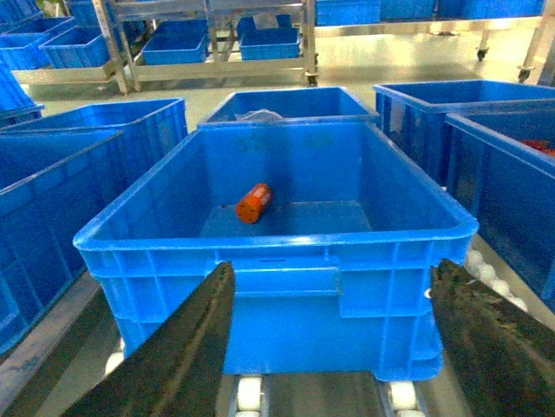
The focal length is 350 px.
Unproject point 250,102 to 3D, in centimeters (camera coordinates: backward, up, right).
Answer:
(-103.5, 34.0, -9.7)

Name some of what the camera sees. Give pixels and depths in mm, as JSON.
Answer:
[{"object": "crate", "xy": [286, 296], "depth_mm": 281}, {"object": "orange cap", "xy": [253, 202], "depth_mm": 603}]

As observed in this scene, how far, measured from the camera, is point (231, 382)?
36.8cm

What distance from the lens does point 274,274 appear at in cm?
25.7

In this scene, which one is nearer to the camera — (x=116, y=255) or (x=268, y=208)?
(x=116, y=255)

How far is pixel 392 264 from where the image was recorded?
0.866ft

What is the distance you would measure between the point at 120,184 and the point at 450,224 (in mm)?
584

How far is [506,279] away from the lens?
1.673 ft

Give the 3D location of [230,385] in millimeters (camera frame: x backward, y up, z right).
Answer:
(-367, -181, -56)

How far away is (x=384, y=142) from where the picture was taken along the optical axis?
19.80 inches

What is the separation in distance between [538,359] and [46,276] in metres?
0.525

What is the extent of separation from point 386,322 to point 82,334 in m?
0.353

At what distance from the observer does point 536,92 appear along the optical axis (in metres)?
0.816

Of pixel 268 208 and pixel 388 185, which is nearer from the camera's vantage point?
pixel 388 185

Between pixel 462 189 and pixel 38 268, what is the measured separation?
678mm

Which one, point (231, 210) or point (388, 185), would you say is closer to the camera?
point (388, 185)

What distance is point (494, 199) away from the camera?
52.0 centimetres

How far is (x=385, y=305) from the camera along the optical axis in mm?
286
